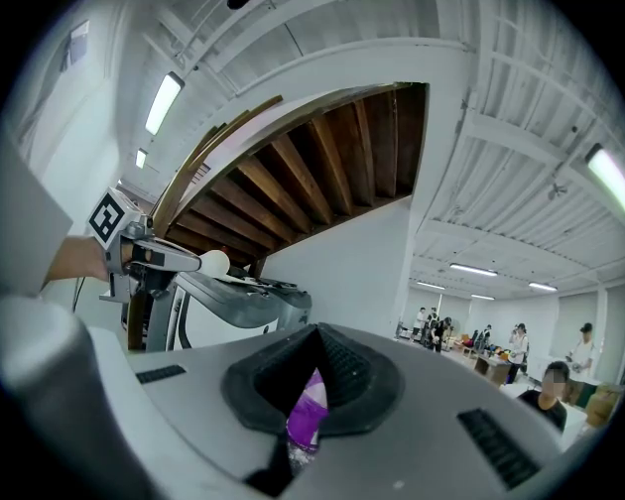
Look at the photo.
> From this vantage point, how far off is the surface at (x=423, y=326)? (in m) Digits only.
4.348
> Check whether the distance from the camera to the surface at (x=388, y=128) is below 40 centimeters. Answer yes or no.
No
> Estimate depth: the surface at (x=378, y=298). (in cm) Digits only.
145.8
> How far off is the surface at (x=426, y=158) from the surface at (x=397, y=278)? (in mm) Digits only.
1176
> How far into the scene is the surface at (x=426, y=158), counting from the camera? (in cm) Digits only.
90.9
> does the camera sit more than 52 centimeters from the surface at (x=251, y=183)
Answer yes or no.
Yes
